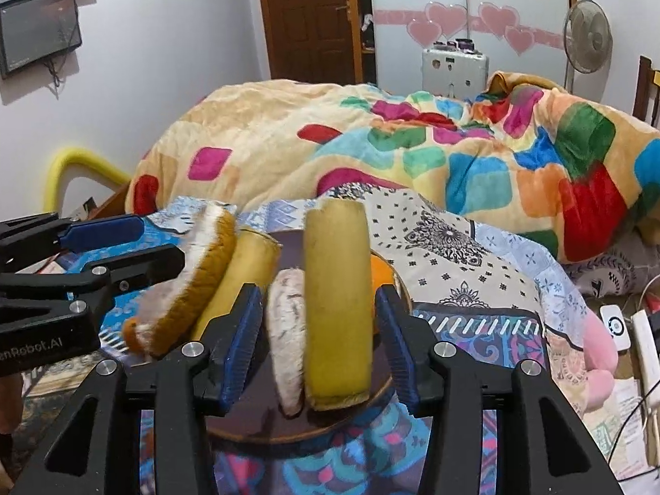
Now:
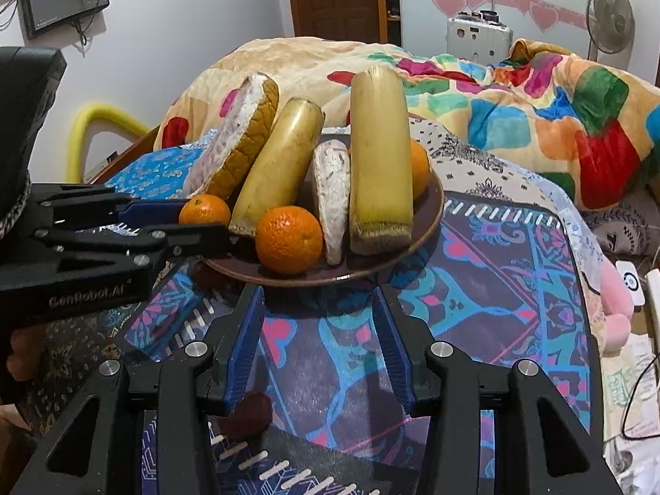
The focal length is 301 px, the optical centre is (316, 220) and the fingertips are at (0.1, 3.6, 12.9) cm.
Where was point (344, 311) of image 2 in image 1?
[307, 451]
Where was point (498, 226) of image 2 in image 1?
[471, 342]
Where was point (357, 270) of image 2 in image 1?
[315, 428]
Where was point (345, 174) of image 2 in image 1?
[299, 332]
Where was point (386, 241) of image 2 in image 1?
[341, 408]
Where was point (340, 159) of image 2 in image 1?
[294, 311]
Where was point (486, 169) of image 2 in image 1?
[463, 265]
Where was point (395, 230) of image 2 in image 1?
[348, 401]
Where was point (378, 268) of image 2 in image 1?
[336, 424]
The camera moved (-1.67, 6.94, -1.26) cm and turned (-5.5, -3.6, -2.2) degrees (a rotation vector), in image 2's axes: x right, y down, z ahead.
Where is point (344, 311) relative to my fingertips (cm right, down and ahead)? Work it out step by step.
Same point in image 1: (307, 451)
Lens distortion: too large to triangulate
Depth ≈ 15.8 cm
Right of the camera = (x - centre x) × depth / focal length = (344 - 316) × 15.8 / 301 = 1.5 cm
Down from the camera = (y - centre y) × depth / focal length = (311 - 220) × 15.8 / 301 = 4.8 cm
From the fingertips = (right, down, depth) - fingertips = (1.5, 4.8, 15.8) - (0.1, 3.6, 12.9) = (1.4, 1.2, 2.9) cm
If I closed now, would that point be between the fingertips? no
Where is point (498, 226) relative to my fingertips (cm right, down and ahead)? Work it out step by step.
Same point in image 1: (471, 342)
Lens distortion: too large to triangulate
Depth ≈ 19.1 cm
Right of the camera ≈ 13.4 cm
Down from the camera ≈ 0.4 cm
From the fingertips = (right, down, depth) - fingertips = (13.4, 0.4, 19.1) - (0.1, 3.6, 12.9) = (13.3, -3.2, 6.2) cm
If I closed now, would that point be between the fingertips? no
